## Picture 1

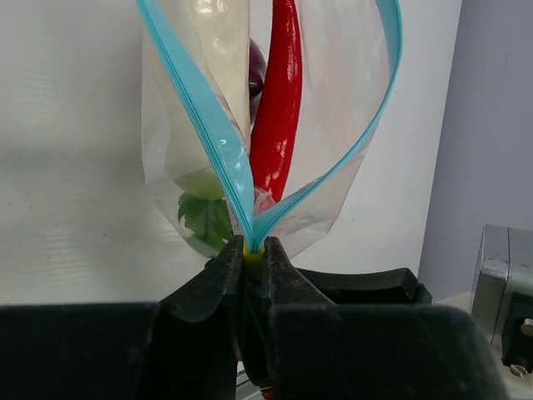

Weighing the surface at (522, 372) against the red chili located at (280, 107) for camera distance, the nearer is the surface at (522, 372).
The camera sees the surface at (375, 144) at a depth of 48 cm.
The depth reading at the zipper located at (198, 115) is 13 cm.
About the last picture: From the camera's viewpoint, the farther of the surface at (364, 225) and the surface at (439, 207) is the surface at (439, 207).
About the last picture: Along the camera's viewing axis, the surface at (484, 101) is 61 cm out.
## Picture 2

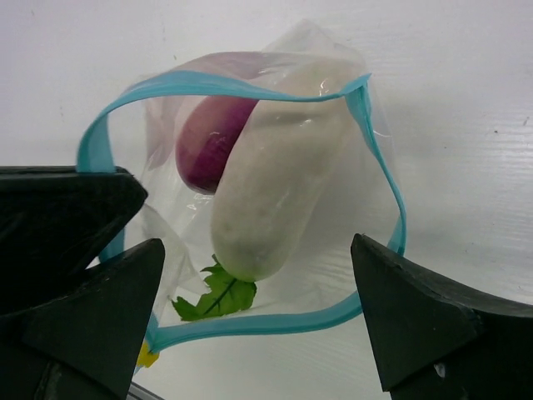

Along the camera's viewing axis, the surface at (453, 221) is 19 cm out.
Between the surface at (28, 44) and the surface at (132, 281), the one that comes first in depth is the surface at (132, 281).
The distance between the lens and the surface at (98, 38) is 34 cm.
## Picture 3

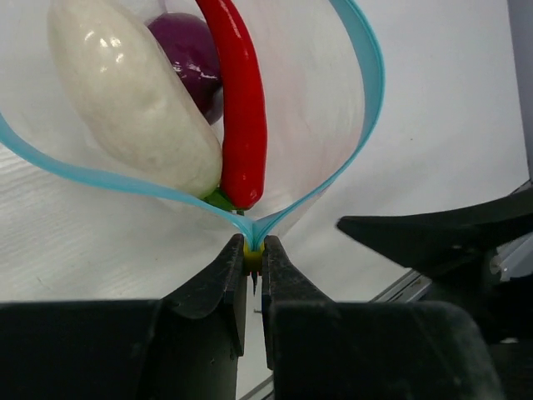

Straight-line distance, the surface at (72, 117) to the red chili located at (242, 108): 13 cm.
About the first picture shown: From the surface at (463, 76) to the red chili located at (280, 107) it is 59 cm.
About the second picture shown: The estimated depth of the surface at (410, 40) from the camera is 20 cm.
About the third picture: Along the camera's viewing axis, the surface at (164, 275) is 27 cm out.
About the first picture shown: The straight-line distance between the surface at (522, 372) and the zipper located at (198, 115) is 16 cm.
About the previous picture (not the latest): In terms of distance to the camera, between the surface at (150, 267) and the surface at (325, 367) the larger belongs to the surface at (325, 367).
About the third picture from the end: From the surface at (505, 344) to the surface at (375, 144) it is 38 cm.
